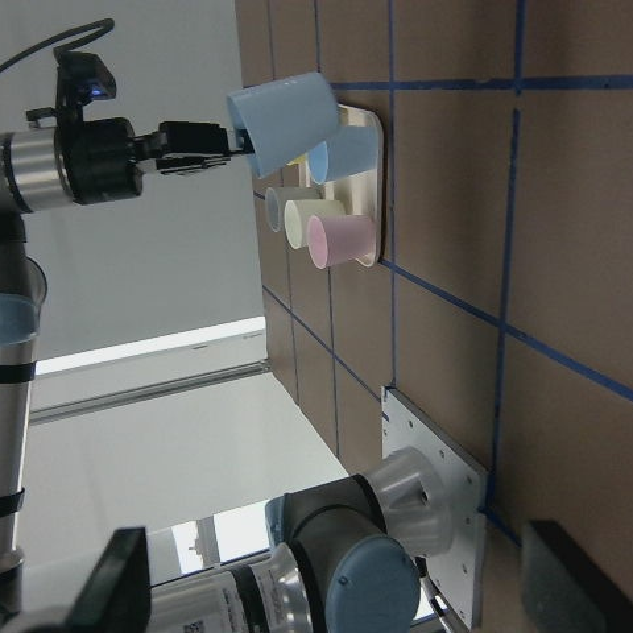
Input: I need the distance between the fingertips and the pale blue cup near (290, 112).
Output: The pale blue cup near (290, 112) is 43.8 cm away.
